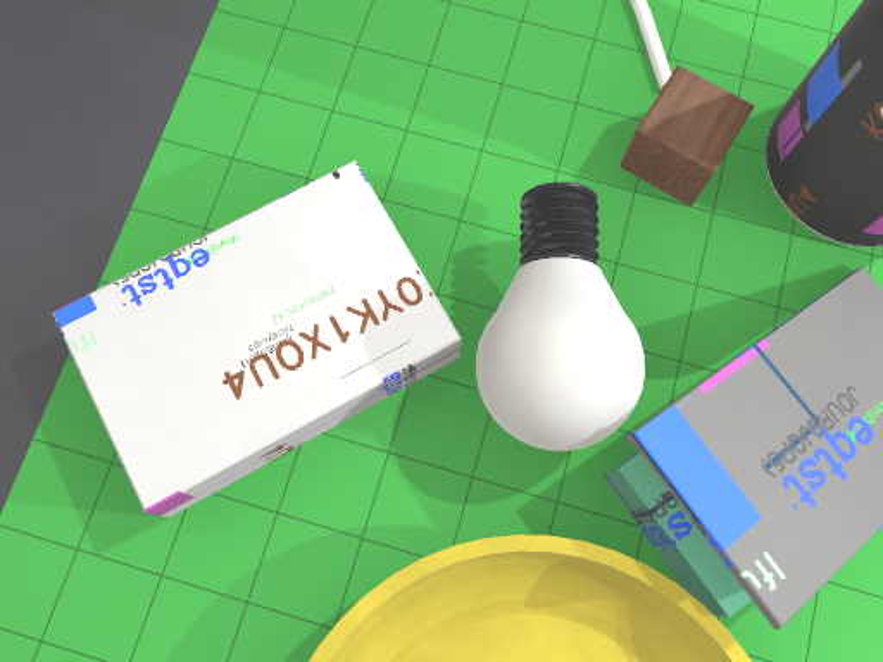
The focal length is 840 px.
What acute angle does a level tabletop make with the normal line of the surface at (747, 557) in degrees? 71
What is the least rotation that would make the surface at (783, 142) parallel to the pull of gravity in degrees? 0
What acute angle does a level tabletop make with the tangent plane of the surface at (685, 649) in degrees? 40
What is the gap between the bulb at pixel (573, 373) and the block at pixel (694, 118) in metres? 0.028
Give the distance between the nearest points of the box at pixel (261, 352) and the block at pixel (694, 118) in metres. 0.087
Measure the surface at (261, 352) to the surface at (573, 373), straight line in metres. 0.097
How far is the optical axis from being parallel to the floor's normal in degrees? 16
